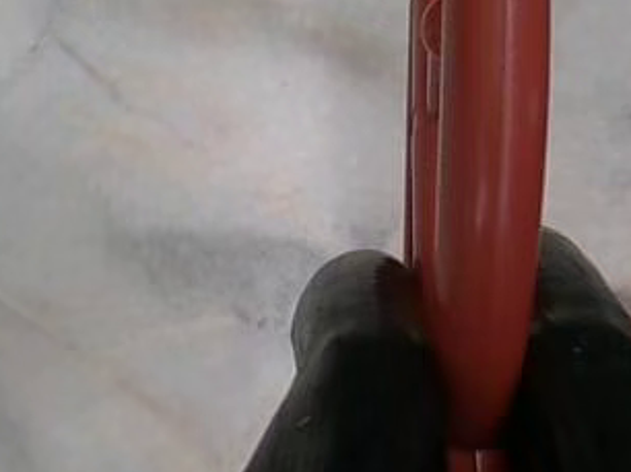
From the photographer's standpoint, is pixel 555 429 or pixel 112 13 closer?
pixel 555 429

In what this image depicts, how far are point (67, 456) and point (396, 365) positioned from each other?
1.996ft

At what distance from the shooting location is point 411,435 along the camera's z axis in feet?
0.197

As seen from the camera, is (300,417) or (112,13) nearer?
(300,417)

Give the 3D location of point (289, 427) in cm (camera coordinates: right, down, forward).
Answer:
(-0.2, 1.5, 6.2)

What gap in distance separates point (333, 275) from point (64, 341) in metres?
0.589

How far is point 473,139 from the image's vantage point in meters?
0.065

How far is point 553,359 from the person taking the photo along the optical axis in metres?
0.065

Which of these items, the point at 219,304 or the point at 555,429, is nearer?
the point at 555,429

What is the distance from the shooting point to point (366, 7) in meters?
0.708

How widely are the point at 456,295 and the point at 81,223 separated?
24.28 inches

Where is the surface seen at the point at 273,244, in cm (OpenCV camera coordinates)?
(-3.3, 0.7, 66.6)

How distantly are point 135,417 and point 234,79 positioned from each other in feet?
0.921

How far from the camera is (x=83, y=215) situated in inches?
25.72

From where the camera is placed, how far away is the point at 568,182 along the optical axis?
2.315 feet

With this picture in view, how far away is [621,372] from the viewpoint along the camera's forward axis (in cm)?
6.4

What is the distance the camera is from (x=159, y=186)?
66.4cm
